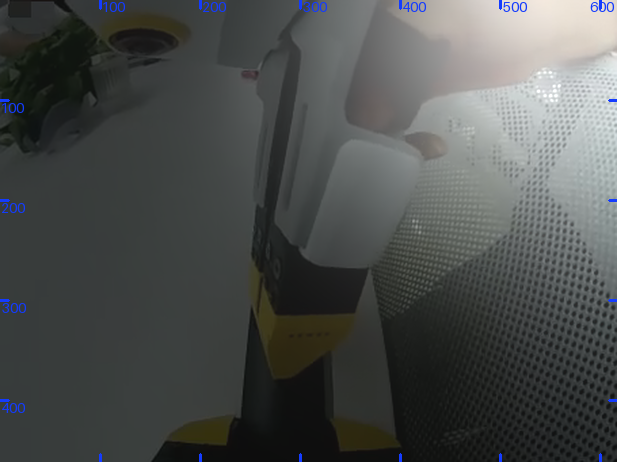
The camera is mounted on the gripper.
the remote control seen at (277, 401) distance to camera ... 0.097 metres
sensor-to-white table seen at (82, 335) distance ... 0.132 metres
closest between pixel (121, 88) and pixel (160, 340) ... pixel (160, 340)
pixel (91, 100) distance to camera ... 0.473 metres
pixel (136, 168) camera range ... 0.281 metres
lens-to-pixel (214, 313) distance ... 0.155 metres
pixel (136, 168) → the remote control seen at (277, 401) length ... 0.297 metres
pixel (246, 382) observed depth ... 0.109 metres
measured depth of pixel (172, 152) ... 0.306 metres
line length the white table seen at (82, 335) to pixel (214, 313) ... 0.095 metres
